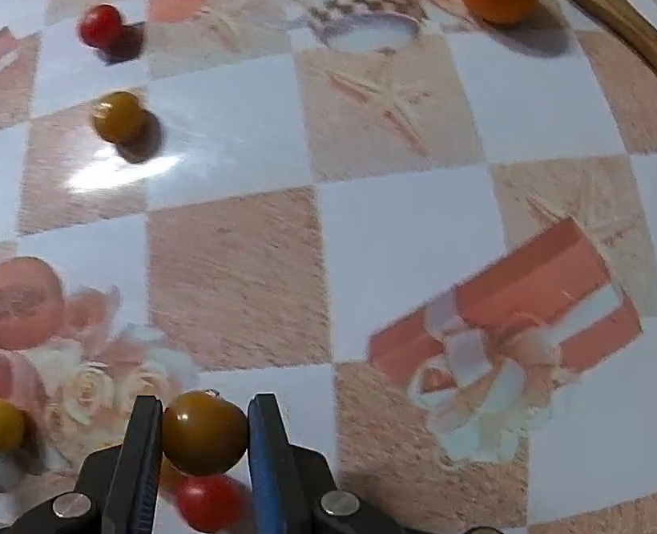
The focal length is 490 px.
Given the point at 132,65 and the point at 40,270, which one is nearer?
the point at 40,270

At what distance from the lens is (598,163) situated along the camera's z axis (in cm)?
17.3

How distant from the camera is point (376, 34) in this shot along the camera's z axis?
195 mm

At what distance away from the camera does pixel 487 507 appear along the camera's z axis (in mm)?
146

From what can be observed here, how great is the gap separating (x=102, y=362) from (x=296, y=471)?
0.11 metres

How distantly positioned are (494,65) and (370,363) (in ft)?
0.43

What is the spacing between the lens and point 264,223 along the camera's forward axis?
177 mm

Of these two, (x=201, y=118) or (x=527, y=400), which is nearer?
(x=527, y=400)

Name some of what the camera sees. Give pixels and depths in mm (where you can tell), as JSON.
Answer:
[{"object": "red tomato", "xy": [209, 502], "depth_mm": 136}, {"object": "yellow-brown tomato", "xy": [205, 431], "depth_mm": 106}, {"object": "curved wooden stick", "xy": [614, 22]}]

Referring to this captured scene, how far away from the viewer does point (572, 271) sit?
0.536 ft

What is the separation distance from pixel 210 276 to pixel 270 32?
111mm

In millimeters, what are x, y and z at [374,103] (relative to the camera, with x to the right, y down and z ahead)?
(20, -63, 186)

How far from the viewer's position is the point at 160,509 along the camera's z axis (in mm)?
153

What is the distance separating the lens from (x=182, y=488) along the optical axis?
0.14 meters

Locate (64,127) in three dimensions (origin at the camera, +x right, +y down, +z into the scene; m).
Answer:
(-0.118, -0.067, 0.198)

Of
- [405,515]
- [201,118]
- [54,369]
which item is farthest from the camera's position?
[201,118]

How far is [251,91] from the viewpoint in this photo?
192mm

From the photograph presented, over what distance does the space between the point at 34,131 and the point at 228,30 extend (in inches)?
4.13
